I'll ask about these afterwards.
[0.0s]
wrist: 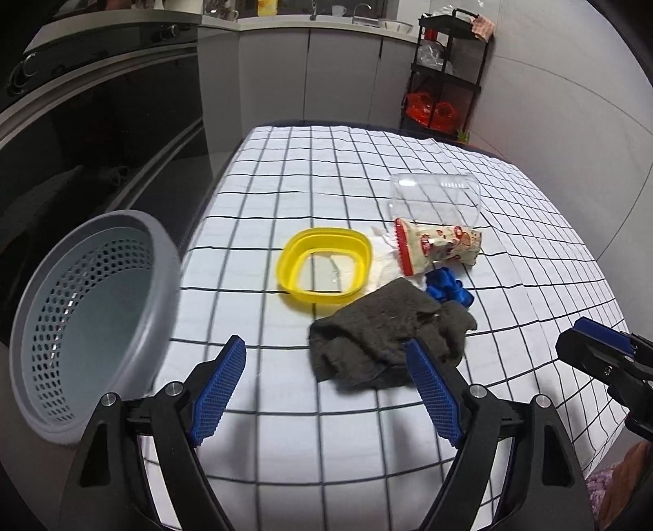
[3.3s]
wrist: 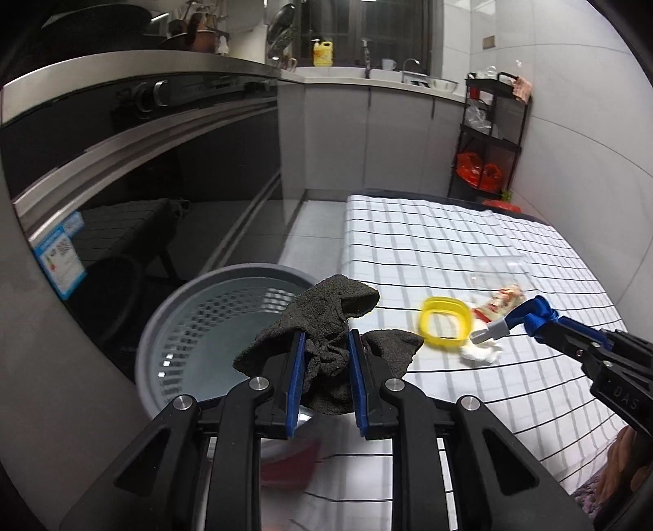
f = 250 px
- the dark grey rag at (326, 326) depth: 0.119 m
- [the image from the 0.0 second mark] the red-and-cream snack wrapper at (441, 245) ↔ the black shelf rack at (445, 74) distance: 0.985 m
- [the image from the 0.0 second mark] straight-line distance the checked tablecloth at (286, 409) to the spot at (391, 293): 0.100 m
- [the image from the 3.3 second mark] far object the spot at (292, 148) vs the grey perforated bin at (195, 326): the spot at (292, 148)
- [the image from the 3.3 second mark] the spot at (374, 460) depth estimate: 0.179 m
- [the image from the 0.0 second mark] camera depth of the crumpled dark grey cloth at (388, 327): 0.142 m
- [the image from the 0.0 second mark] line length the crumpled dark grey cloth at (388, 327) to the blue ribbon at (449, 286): 0.077 m
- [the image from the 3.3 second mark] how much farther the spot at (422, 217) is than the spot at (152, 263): 0.217 m
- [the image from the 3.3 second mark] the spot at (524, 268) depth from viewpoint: 0.392 m
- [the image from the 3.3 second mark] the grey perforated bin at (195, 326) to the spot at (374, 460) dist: 0.306 m
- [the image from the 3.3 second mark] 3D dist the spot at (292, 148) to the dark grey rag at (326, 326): 1.108 m
